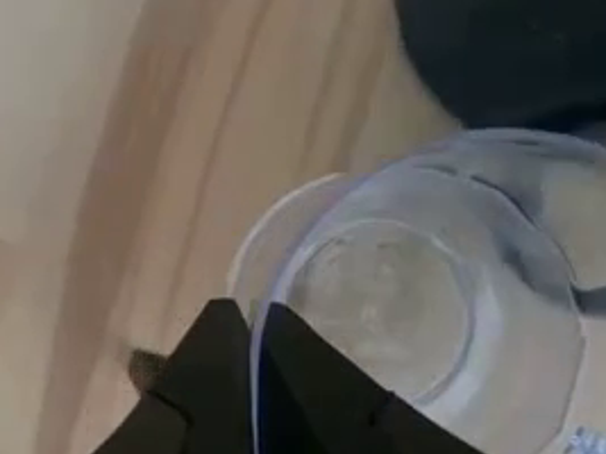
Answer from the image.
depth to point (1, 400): 0.311m
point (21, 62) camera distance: 0.293m
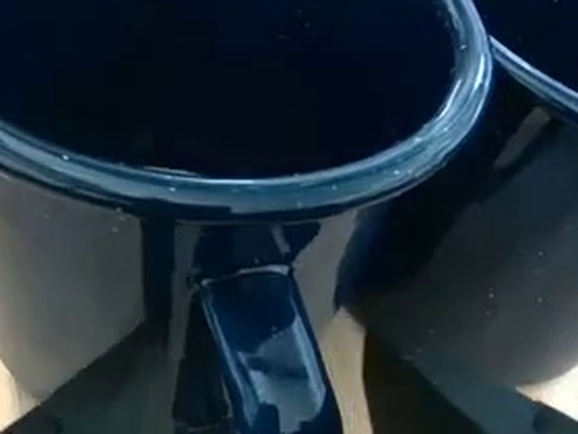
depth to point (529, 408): 0.079m
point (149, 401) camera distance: 0.081m
